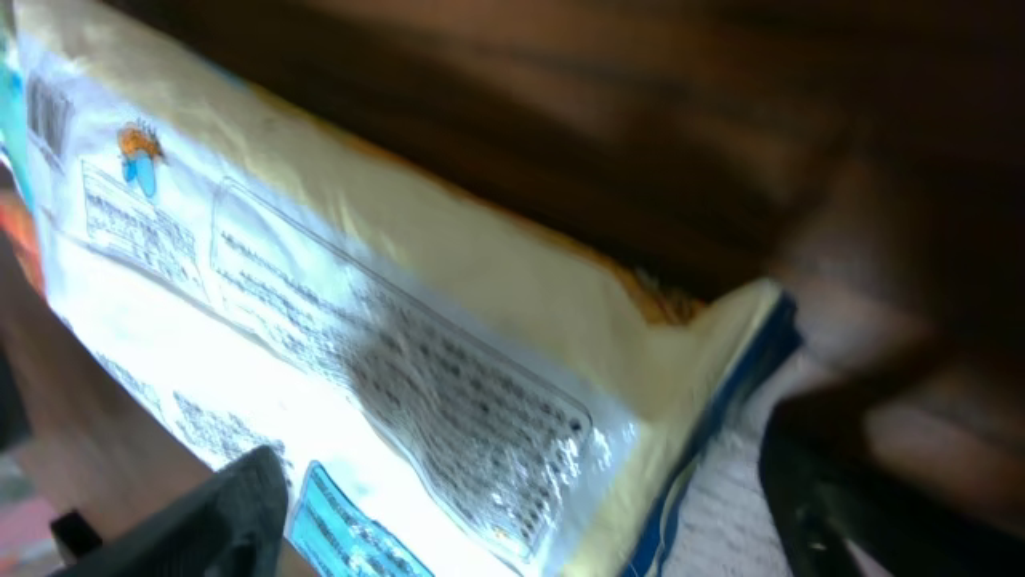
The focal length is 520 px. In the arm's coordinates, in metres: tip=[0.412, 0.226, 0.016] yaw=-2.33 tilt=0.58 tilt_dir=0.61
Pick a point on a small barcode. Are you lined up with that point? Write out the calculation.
Small barcode: pixel (48, 103)
Where the gripper would land: (506, 477)
Offset right in the picture: about -0.121 m
Offset up in the picture: about 0.065 m
Picture right, in the arm's axes = (cos(yaw), sin(yaw)) = (cos(-2.33), sin(-2.33)) = (-0.688, -0.725)
Picture up, in the arm's axes = (-sin(yaw), cos(yaw)) = (0.725, -0.688)
Move = offset right * picture right + offset up * picture up = -0.121 * (-0.688, -0.725) + 0.065 * (0.725, -0.688) = (0.130, 0.043) m
Target = tip + move = (0.412, 0.226) + (0.130, 0.043) = (0.542, 0.269) m
Length of the move = sqrt(0.130^2 + 0.043^2) = 0.137 m
Lined up (within 0.02 m)? 0.137 >= 0.02, so no
